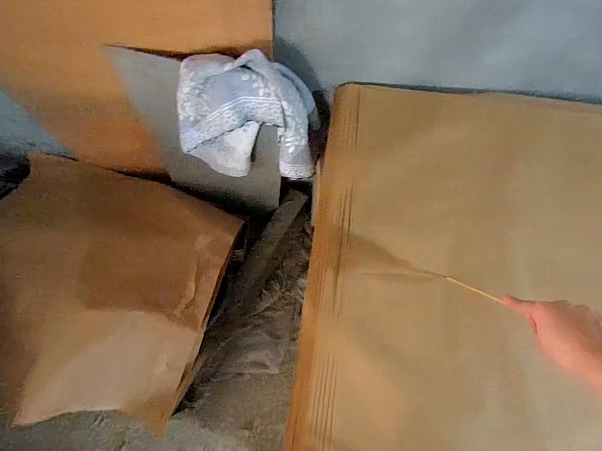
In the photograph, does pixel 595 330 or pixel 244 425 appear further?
pixel 244 425

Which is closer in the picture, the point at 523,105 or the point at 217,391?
the point at 523,105

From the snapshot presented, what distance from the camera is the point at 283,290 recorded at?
118.0 centimetres

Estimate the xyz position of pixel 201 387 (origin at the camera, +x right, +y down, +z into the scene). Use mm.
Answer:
(-332, 536, 1103)

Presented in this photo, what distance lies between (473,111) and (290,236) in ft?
2.145

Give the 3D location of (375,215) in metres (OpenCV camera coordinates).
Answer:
(0.136, -0.019, 0.624)

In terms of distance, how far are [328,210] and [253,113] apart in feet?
0.758

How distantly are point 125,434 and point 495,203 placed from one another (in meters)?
1.234

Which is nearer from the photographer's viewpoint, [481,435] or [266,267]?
[481,435]

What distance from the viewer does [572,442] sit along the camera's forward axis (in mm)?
527

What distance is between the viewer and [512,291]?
596 millimetres

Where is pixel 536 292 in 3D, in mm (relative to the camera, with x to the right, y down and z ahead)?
(412, 119, 606)

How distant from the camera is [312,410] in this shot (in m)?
0.530

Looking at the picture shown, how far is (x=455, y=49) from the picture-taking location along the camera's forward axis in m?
0.660

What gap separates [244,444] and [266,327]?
37.4cm

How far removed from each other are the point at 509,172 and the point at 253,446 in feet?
3.568

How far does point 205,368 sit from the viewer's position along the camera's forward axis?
43.40 inches

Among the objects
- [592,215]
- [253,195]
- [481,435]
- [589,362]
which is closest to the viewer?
[589,362]

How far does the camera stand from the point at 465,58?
26.89 inches

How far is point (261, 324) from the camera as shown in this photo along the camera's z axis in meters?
1.165

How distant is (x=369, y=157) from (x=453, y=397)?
435mm

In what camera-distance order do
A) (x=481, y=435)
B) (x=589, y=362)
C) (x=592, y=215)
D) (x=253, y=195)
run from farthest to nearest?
(x=253, y=195), (x=592, y=215), (x=481, y=435), (x=589, y=362)

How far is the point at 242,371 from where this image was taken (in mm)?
1140
